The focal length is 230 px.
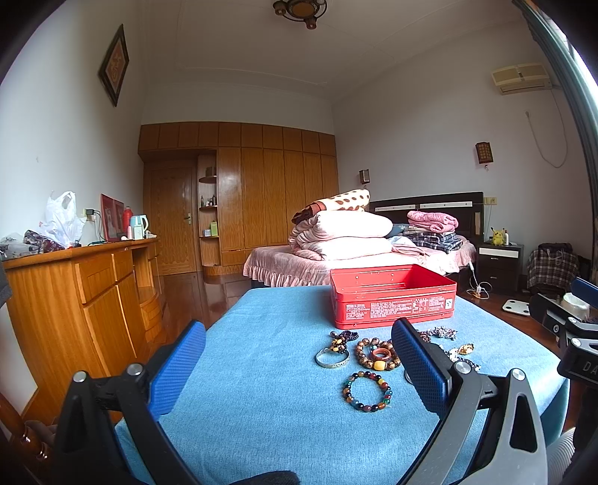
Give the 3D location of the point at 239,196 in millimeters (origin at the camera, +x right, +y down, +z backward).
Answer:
(-960, -933, -3529)

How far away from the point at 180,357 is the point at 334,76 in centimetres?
448.9

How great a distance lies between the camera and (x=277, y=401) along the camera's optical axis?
21.7cm

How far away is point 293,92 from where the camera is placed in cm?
371.4

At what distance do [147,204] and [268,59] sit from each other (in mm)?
3175

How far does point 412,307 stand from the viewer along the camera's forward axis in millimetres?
377

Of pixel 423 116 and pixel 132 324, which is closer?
pixel 132 324

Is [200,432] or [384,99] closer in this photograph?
[200,432]

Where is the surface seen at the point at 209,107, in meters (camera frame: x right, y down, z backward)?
(-1.511, -2.503, -3.106)

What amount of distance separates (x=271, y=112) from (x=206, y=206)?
2.071 metres

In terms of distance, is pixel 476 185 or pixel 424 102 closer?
pixel 476 185

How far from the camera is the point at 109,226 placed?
1.653 meters

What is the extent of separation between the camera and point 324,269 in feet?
4.237

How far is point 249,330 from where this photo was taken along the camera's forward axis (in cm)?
40.6

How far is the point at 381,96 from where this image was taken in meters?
2.982

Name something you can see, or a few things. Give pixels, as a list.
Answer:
- multicolored bracelet (367, 391)

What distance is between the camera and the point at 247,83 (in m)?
3.255

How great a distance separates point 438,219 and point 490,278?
0.859m
